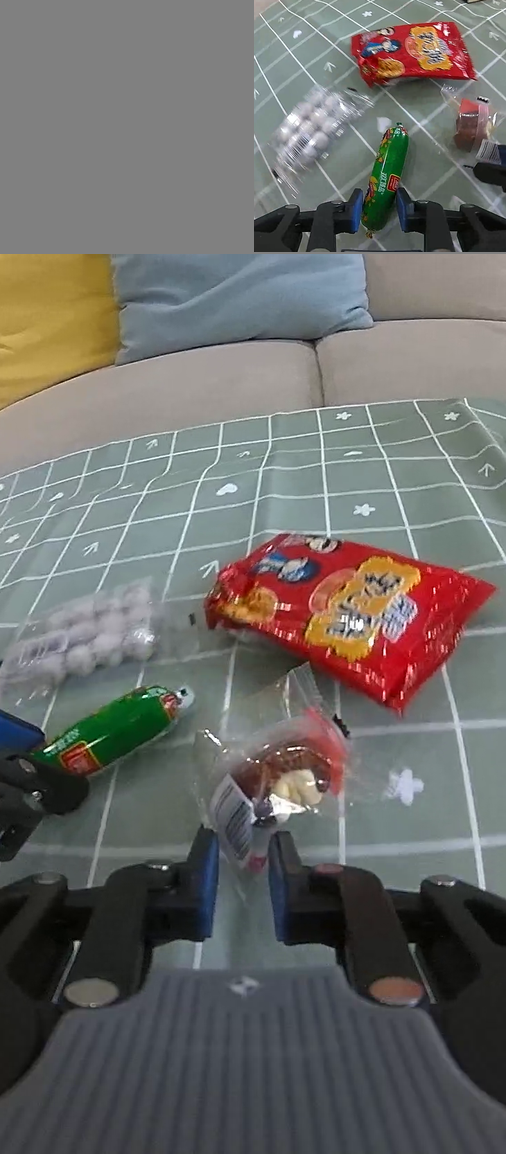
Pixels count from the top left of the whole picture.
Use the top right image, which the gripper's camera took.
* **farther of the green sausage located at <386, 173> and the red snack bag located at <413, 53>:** the red snack bag
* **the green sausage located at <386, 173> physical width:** 2.1 centimetres
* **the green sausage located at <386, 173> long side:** 9.8 centimetres
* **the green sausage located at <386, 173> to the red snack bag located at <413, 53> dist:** 11.7 centimetres
